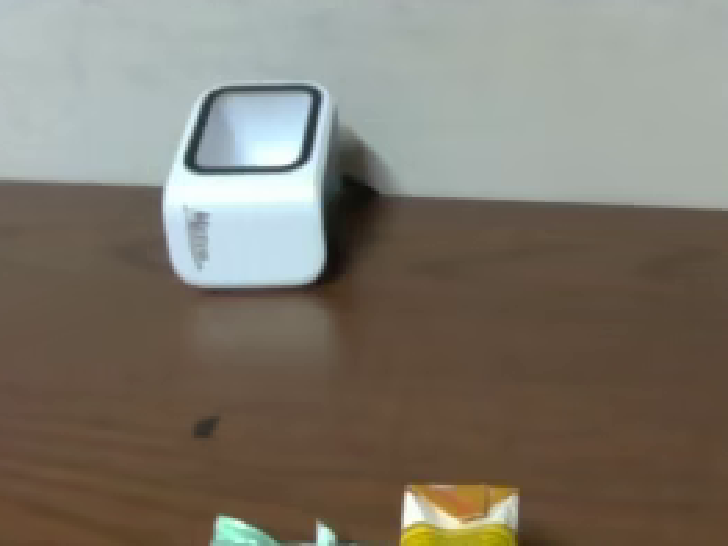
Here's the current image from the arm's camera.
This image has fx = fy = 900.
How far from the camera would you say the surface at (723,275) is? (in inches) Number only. 19.4
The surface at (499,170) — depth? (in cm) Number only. 61.3
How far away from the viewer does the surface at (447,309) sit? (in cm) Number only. 49.5
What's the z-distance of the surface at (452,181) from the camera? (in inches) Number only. 24.7
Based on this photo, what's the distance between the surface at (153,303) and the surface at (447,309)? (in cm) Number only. 16.7
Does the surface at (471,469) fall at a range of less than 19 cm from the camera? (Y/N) N
